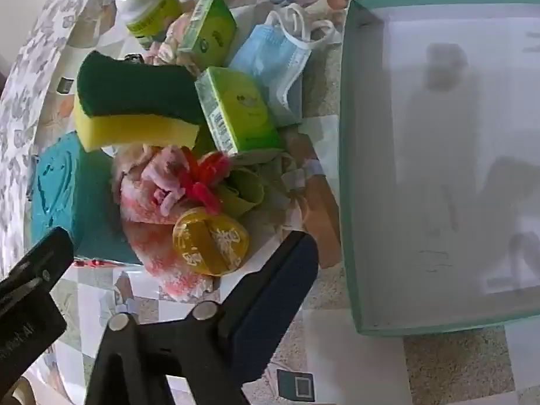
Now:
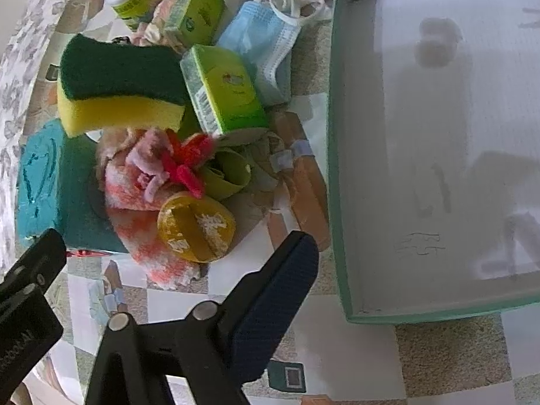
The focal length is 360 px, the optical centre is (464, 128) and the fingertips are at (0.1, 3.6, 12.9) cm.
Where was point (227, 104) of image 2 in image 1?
[242, 124]
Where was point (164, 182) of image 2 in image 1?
[180, 198]
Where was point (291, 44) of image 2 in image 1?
[302, 67]
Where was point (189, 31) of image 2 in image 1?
[203, 52]
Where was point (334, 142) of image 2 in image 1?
[345, 162]
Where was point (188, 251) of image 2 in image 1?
[202, 264]
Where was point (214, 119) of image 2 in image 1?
[229, 139]
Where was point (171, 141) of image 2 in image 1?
[187, 159]
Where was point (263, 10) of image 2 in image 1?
[274, 33]
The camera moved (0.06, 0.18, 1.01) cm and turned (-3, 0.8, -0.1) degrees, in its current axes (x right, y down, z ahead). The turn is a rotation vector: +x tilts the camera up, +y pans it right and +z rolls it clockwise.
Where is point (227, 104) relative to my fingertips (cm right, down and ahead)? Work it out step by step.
Match in image 1: (242, 124)
Lens distortion: too large to triangulate
Depth: about 17.8 cm
Right of the camera: about -13.9 cm
Down from the camera: about -1.4 cm
Offset = (right, down, depth) - fingertips = (-13.9, -1.4, 17.8) - (0.1, 3.6, 12.9) = (-14.0, -5.0, 4.9) cm
Between the fingers? no
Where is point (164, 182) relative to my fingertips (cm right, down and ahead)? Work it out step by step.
Match in image 1: (180, 198)
Lens distortion: too large to triangulate
Depth: about 14.7 cm
Right of the camera: about -16.7 cm
Down from the camera: about 3.0 cm
Offset = (right, down, depth) - fingertips = (-16.7, 3.0, 14.7) - (0.1, 3.6, 12.9) = (-16.8, -0.6, 1.8) cm
Between the fingers? no
